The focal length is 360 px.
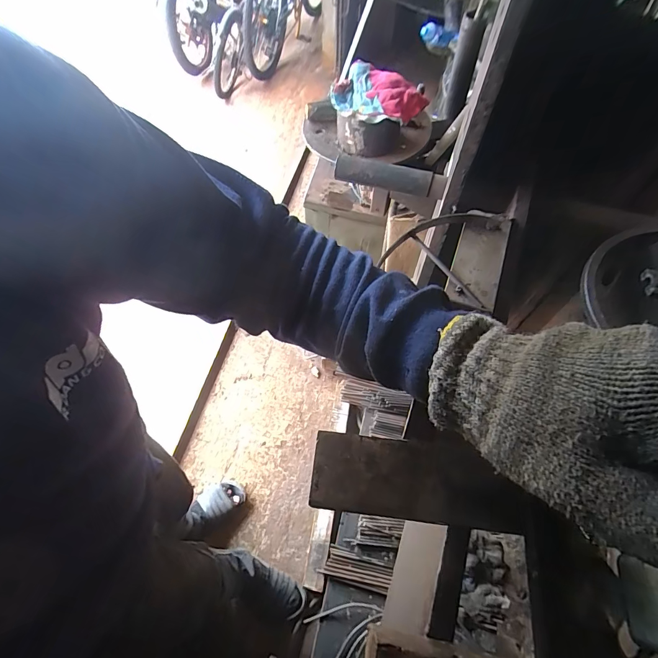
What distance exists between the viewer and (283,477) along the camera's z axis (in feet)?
3.862

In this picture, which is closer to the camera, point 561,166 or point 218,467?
point 561,166

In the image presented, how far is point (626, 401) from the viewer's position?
0.139 m

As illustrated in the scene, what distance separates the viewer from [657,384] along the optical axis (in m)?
0.134

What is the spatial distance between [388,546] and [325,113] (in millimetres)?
852

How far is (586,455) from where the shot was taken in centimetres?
14.4

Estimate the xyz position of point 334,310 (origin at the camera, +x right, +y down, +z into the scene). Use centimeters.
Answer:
(0.4, -1.3, 25.2)

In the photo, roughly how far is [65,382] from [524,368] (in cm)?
25.7

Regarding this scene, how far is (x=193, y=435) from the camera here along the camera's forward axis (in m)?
1.250

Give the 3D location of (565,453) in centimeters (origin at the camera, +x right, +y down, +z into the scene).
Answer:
(9.7, 5.1, 14.9)

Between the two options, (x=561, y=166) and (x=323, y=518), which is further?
(x=323, y=518)

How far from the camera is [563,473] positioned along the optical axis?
0.149 meters

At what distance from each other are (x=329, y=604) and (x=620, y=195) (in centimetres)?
83.7

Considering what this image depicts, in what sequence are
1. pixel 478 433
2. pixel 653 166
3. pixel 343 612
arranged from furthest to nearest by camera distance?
1. pixel 343 612
2. pixel 653 166
3. pixel 478 433

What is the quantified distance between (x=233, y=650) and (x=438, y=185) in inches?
47.59

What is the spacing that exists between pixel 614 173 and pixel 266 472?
1.139 meters

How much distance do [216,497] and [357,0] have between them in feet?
9.185

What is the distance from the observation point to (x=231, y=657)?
940mm

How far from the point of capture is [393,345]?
0.214 metres

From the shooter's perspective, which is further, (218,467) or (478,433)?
(218,467)

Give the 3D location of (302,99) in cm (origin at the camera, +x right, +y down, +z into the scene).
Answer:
(-15.9, -138.4, 218.5)

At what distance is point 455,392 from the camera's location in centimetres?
18.7

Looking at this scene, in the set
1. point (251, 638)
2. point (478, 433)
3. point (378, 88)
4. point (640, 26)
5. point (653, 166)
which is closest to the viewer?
point (478, 433)
